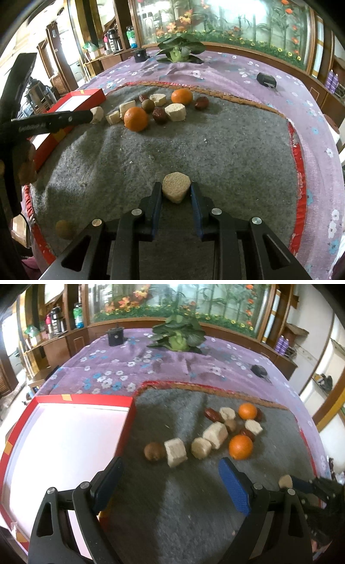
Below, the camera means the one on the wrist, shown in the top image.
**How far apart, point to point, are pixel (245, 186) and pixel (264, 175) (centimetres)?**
2.9 cm

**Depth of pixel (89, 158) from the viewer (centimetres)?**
It's about 16.4 cm away.

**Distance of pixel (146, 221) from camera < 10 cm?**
Yes.

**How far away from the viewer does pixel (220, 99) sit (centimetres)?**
20.9 cm.

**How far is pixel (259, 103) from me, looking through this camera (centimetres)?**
18.8 cm or so.

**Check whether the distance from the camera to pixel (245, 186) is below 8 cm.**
No.

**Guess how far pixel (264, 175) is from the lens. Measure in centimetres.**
Maybe 12.4 cm.

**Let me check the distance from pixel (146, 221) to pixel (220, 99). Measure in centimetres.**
Close to 21.5 cm.

